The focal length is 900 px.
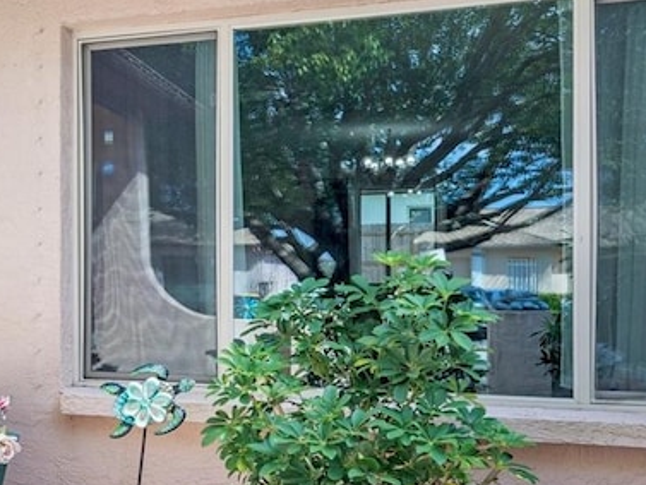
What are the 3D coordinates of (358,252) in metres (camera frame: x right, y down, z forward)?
(0.14, 0.05, 4.16)

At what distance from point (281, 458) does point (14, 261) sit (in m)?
2.04

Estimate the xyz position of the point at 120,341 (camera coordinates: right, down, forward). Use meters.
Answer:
(-1.00, 0.49, 4.36)

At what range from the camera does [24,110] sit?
4.25 metres

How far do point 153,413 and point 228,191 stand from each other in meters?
1.26

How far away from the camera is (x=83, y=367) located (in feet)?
14.1

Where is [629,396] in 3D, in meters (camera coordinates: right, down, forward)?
(1.20, 0.64, 4.06)

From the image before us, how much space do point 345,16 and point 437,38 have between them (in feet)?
1.36

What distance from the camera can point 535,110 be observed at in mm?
4124

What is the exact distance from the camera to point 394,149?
4161mm

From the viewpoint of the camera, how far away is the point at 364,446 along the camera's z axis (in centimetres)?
286

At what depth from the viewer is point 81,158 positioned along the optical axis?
434cm

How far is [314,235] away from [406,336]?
4.22 feet

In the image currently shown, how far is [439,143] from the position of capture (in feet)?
13.6

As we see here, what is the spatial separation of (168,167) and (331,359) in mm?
1639

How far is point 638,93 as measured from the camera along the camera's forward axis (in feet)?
13.4

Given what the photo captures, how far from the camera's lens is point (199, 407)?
159 inches

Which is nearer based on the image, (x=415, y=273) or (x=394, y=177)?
(x=415, y=273)

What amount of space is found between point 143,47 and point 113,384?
1674 millimetres

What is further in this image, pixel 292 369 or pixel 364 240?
pixel 364 240

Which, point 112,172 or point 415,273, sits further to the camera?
point 112,172
